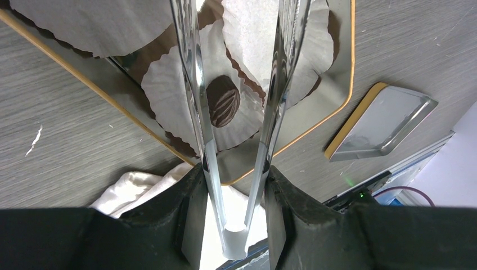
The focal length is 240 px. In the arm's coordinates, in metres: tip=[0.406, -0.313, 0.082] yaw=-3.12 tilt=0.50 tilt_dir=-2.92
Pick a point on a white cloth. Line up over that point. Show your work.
White cloth: at (138, 185)
Where the gripper would land: (209, 127)
Error right in the image ≈ -0.061 m
Error up in the image ≈ -0.046 m
Image right, in the arm's axes = (cos(yaw), sin(yaw)) = (cos(-3.12), sin(-3.12)) = (-1.000, -0.022)
Image up, in the arm's axes = (-sin(yaw), cos(yaw)) = (0.022, -1.000)
Move = error right × image right + error up × image up = -0.061 × (-1.000, -0.022) + (-0.046) × (0.022, -1.000) = (0.060, 0.047) m
Goal = tip + move = (0.406, -0.313) + (0.060, 0.047) = (0.466, -0.266) m
Distance to move = √(0.060² + 0.047²) = 0.076 m
Lined up before moving (within 0.02 m)? 0.076 ≥ 0.02, so no
